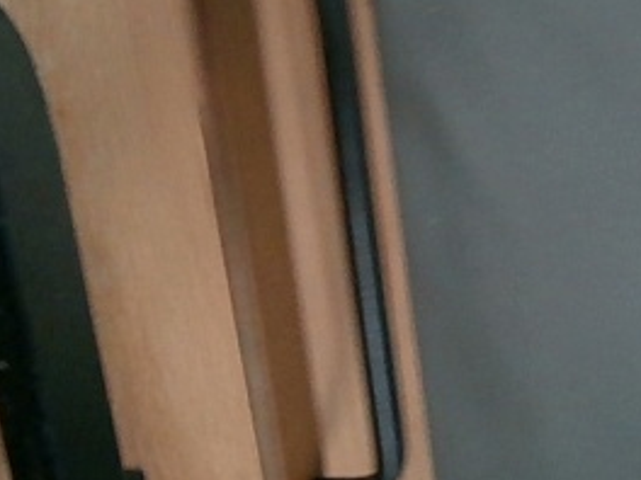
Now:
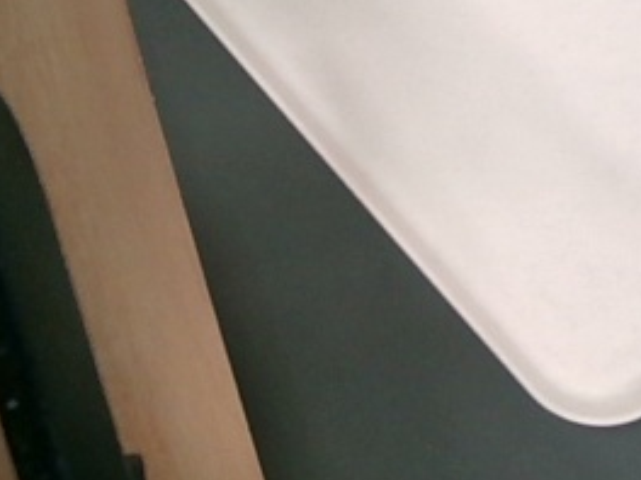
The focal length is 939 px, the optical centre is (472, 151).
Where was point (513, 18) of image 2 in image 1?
out of view
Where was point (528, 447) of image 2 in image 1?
out of view
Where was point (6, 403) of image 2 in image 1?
on the gripper
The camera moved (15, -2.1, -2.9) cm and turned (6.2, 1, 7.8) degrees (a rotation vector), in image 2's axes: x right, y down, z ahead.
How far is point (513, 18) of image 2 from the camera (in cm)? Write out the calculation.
Match in image 1: out of view, so can't triangulate
Depth ≈ 37.1 cm
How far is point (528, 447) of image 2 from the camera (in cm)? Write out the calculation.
Match in image 1: out of view, so can't triangulate
Depth ≈ 39.6 cm
